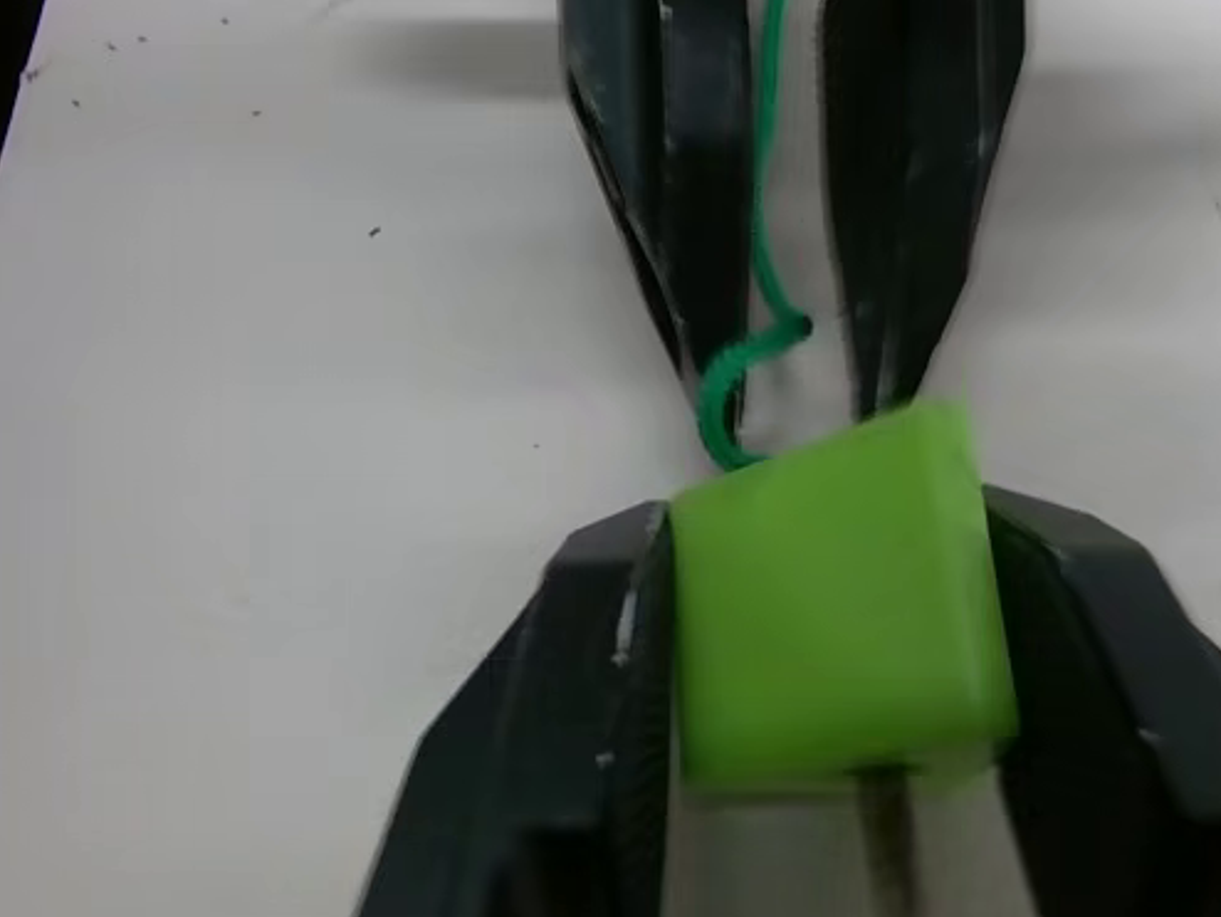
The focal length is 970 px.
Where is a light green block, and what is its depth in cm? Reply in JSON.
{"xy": [844, 601], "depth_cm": 8.0}
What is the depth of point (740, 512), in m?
0.087
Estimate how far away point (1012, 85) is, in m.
0.097
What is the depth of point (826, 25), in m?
0.112
